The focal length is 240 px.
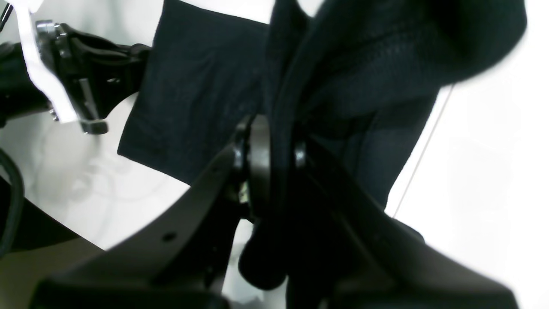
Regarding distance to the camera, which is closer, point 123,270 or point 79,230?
point 123,270

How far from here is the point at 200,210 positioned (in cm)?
6.5

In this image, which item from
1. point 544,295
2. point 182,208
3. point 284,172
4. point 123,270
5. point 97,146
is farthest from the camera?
point 97,146

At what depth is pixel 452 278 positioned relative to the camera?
4.6 centimetres

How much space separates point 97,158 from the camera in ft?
0.882

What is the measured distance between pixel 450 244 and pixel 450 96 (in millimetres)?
125

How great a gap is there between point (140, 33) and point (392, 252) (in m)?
0.307

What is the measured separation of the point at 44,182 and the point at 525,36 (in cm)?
51.9

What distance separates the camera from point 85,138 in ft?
0.896

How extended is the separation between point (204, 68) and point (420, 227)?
0.788 ft

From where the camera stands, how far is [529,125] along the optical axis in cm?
18.6

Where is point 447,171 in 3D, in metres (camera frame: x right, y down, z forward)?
(0.145, 0.014, 0.197)

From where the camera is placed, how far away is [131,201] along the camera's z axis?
25.9 centimetres

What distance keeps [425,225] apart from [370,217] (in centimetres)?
17.6

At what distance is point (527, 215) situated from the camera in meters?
0.186

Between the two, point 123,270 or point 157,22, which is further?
point 157,22

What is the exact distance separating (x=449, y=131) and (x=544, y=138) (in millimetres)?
71

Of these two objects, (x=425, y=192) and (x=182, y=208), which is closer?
(x=182, y=208)

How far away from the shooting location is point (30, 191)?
297mm

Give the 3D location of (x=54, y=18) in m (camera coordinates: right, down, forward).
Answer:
(-0.266, -0.164, 0.278)

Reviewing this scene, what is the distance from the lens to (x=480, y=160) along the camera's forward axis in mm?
192

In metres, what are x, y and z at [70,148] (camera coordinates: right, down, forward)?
(-0.245, -0.007, 0.278)

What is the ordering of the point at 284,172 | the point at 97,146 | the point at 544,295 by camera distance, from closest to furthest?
the point at 284,172 → the point at 544,295 → the point at 97,146
